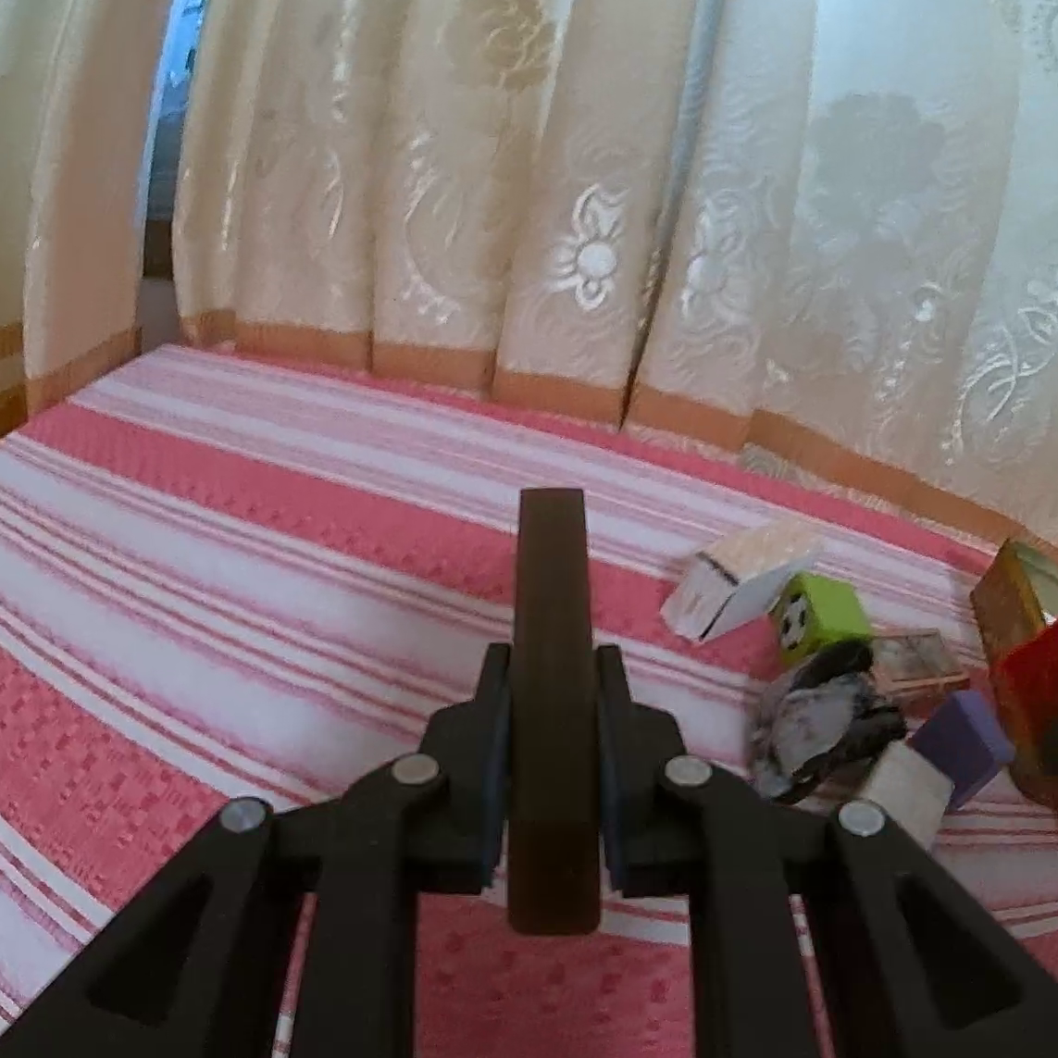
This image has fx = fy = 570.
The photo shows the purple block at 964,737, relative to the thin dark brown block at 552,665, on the right.
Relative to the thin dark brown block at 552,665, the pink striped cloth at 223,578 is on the left in the image.
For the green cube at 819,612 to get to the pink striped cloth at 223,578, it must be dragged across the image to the left.
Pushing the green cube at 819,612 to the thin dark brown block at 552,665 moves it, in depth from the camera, closer
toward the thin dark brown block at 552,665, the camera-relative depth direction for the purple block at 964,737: closer
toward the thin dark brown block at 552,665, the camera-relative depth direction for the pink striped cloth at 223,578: closer
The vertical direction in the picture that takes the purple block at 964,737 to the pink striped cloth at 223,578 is up.
